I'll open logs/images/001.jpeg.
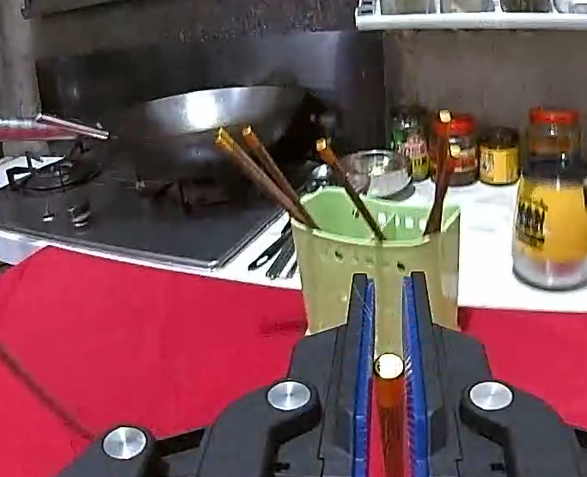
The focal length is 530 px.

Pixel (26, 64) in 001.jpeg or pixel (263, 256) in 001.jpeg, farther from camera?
Pixel (26, 64) in 001.jpeg.

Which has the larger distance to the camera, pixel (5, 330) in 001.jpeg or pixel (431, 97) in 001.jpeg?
Pixel (431, 97) in 001.jpeg.

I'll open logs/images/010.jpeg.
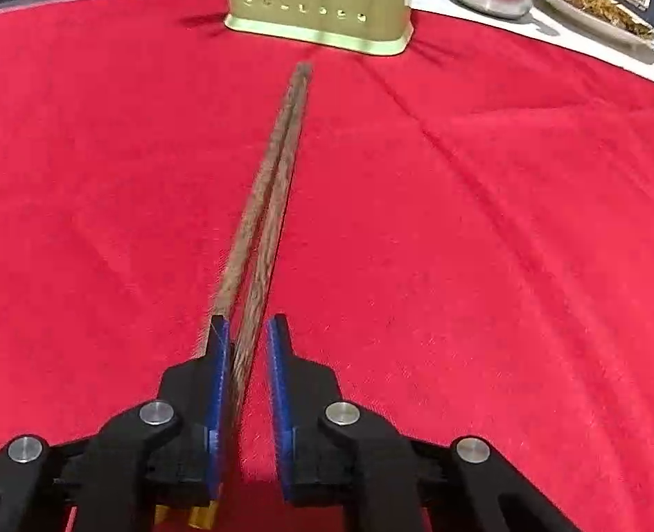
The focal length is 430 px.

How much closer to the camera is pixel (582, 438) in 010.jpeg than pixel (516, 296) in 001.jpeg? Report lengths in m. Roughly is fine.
0.41 m.

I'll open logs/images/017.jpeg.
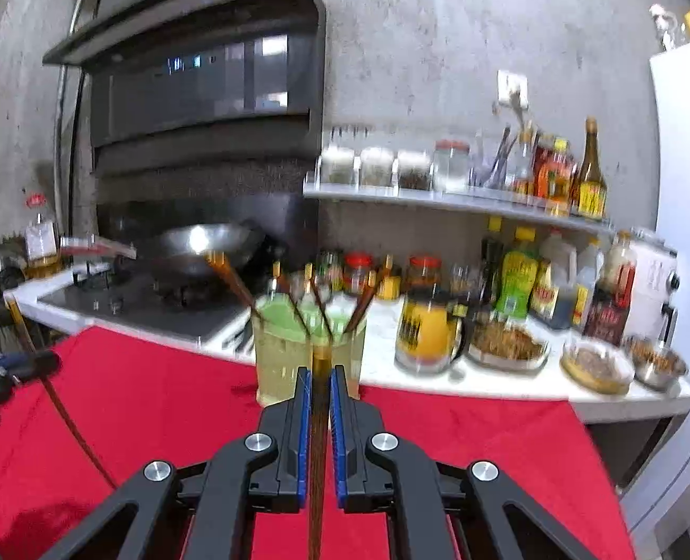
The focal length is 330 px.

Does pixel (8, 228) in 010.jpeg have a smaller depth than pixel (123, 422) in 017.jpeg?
Yep.

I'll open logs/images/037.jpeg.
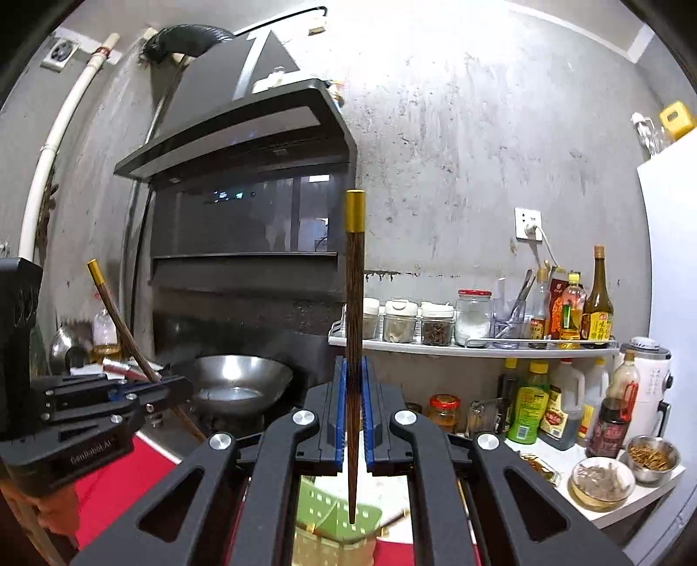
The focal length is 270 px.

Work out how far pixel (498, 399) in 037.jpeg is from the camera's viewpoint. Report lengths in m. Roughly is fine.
Approx. 0.60 m.

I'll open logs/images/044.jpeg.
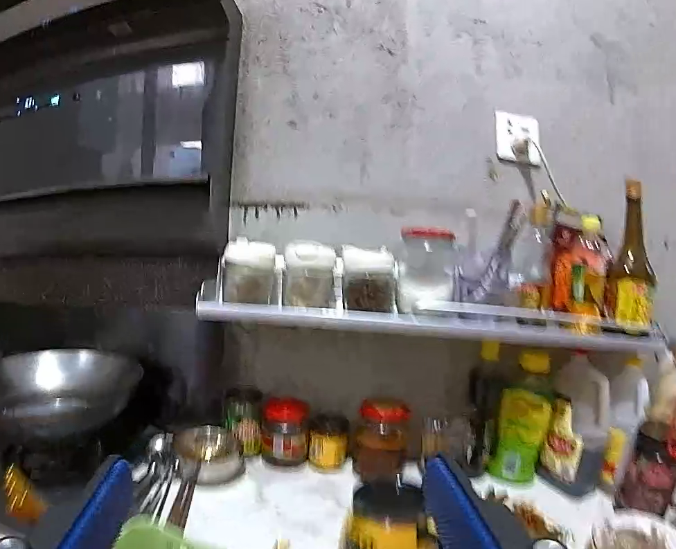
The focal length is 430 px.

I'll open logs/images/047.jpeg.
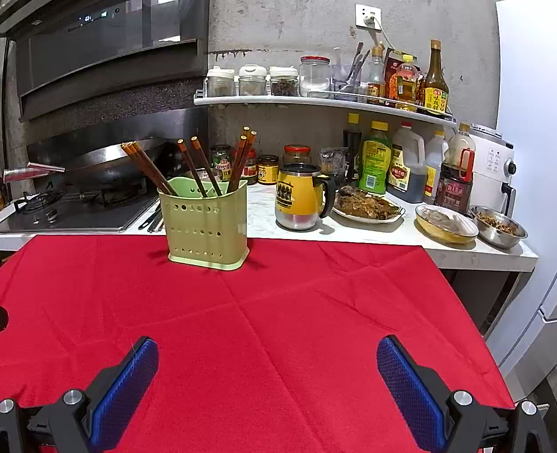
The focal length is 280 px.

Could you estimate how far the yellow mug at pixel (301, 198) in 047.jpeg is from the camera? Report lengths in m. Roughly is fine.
Approx. 0.55 m.

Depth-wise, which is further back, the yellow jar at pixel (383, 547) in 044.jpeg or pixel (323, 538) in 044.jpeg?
Pixel (323, 538) in 044.jpeg.

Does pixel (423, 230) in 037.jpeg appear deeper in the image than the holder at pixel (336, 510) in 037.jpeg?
Yep.

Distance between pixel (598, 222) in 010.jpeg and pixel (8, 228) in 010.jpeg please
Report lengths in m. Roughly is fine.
Approx. 0.28 m.

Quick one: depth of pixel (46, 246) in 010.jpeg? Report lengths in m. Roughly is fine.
Approx. 0.15 m.

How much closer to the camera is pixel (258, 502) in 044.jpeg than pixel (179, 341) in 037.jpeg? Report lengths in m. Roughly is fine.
0.38 m.

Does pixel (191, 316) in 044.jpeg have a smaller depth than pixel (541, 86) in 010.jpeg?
Nope.

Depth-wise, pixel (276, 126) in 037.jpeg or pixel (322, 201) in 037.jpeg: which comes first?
Pixel (276, 126) in 037.jpeg.

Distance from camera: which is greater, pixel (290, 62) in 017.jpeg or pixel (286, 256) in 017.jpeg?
Pixel (286, 256) in 017.jpeg.

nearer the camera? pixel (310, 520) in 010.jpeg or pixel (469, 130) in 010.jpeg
Pixel (310, 520) in 010.jpeg.

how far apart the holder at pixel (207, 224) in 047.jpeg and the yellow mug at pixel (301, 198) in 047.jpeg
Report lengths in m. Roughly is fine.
Approx. 0.21 m.

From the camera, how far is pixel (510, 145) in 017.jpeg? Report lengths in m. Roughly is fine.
Approx. 0.65 m.

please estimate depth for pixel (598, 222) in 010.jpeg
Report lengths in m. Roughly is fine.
Approx. 0.19 m.

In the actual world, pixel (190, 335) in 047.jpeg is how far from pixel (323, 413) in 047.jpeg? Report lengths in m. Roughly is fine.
Approx. 0.19 m.

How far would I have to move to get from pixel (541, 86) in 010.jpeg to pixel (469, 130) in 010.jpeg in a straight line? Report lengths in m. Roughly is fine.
Approx. 0.11 m.

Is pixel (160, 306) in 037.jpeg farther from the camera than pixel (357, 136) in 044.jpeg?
Yep.

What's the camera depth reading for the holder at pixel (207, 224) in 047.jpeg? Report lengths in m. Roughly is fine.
Approx. 0.42 m.

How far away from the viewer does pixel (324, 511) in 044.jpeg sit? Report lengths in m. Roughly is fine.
Approx. 0.55 m.

